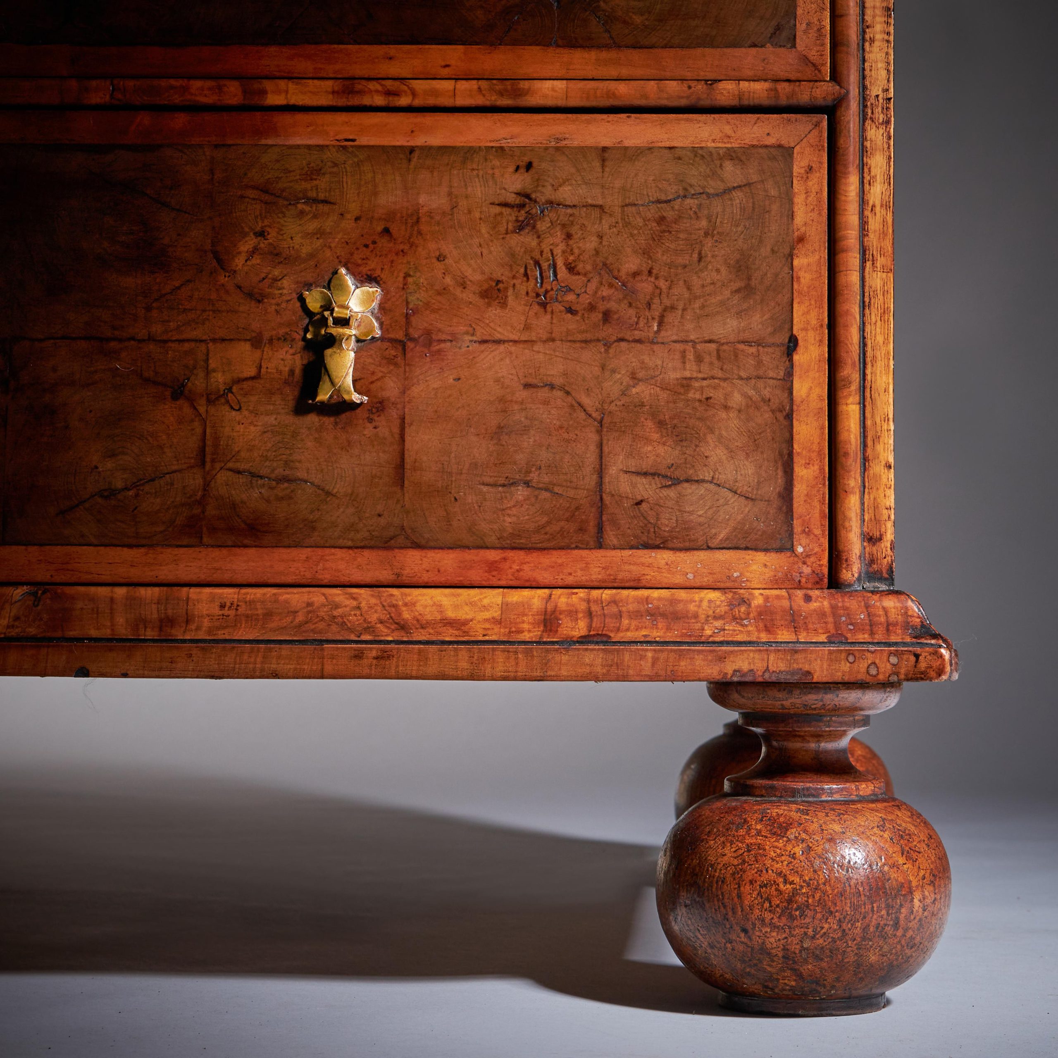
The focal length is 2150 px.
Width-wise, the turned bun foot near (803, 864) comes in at thirteen centimetres.
